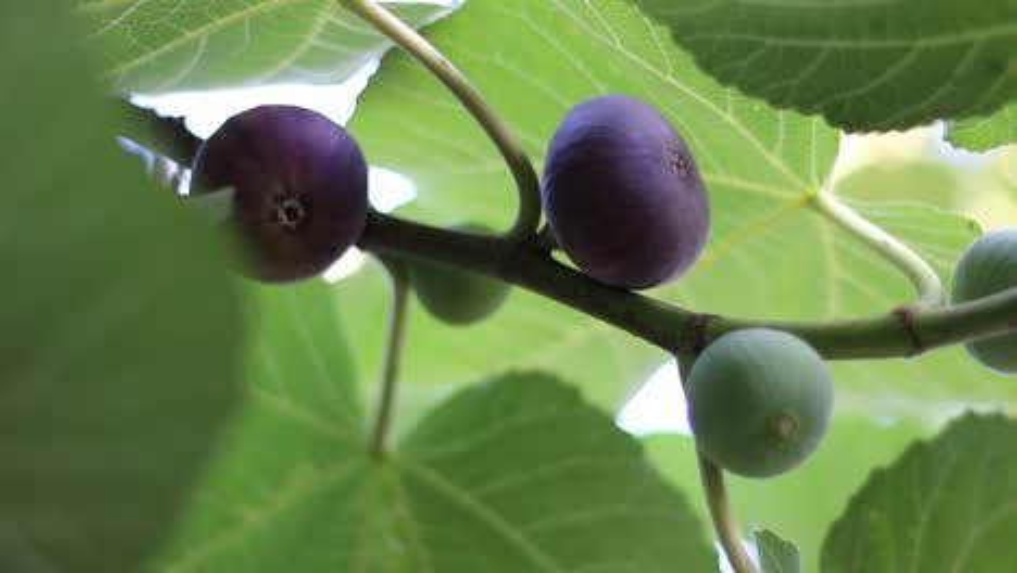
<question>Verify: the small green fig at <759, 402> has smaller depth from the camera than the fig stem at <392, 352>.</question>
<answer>yes</answer>
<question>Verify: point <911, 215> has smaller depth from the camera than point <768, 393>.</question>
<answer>no</answer>
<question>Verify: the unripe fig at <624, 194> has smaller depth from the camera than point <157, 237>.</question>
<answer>no</answer>
